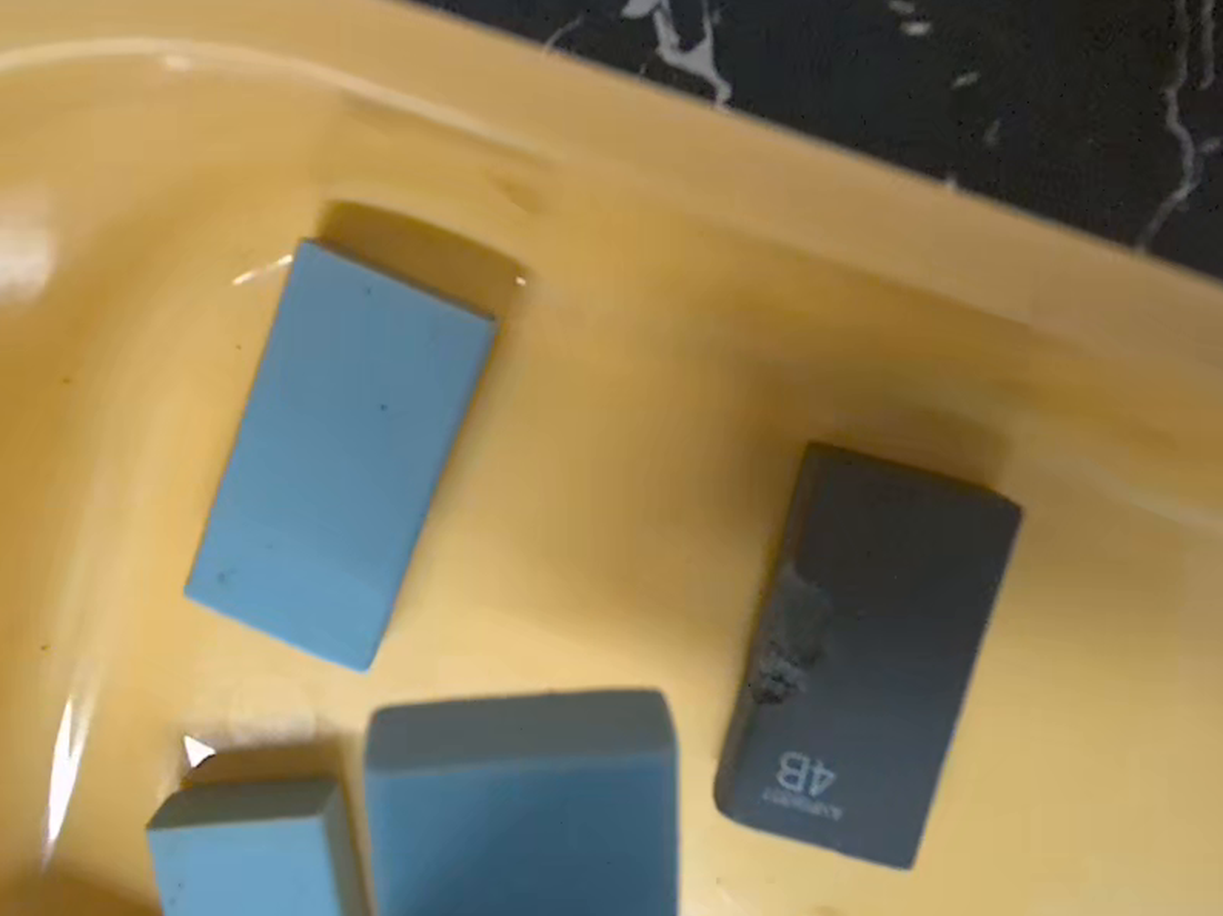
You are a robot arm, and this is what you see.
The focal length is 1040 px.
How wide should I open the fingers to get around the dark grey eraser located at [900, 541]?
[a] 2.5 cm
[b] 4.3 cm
a
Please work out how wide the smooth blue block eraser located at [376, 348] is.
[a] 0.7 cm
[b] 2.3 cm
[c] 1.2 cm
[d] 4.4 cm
b
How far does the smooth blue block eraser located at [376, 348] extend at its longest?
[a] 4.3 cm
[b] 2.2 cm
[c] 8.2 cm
a
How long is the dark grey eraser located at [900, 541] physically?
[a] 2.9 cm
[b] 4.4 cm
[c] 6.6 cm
b
